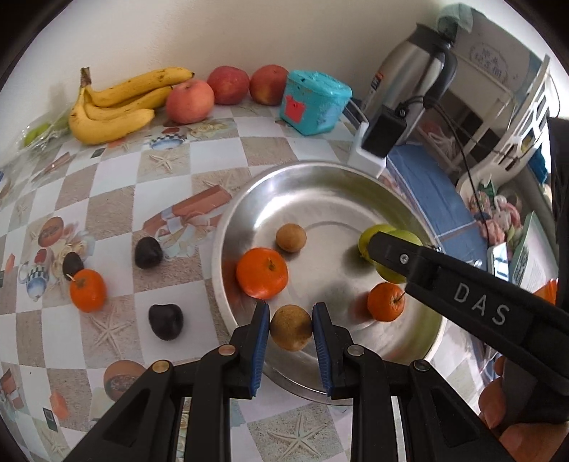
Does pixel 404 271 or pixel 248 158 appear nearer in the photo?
pixel 404 271

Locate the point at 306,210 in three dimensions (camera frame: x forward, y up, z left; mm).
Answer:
(230, 22, -22)

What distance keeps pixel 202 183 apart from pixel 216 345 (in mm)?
162

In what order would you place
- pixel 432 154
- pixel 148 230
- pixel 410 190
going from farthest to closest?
pixel 432 154, pixel 410 190, pixel 148 230

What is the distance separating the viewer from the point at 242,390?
6.0 cm

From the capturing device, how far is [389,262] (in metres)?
0.118

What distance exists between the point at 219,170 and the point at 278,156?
0.253ft

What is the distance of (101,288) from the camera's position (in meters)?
0.130

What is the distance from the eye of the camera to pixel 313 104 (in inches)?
10.39

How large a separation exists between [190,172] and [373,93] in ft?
1.178

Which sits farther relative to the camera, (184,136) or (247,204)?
(184,136)

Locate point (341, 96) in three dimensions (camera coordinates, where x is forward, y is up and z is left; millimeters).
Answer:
(261, 190, -78)

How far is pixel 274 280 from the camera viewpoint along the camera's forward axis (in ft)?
0.508

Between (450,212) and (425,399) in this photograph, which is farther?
(450,212)

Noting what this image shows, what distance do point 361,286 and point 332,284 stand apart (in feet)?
0.102

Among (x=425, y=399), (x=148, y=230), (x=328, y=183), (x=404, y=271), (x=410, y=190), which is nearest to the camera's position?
(x=425, y=399)

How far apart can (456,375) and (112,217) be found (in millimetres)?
432

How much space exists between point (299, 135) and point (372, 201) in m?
0.147

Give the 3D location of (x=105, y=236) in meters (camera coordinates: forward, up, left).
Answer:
(0.168, -0.001, 0.179)

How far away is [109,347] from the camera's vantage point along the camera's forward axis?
120mm

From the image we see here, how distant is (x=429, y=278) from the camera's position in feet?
0.290

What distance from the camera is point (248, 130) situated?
28.9cm

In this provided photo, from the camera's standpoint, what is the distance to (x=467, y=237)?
0.968 feet
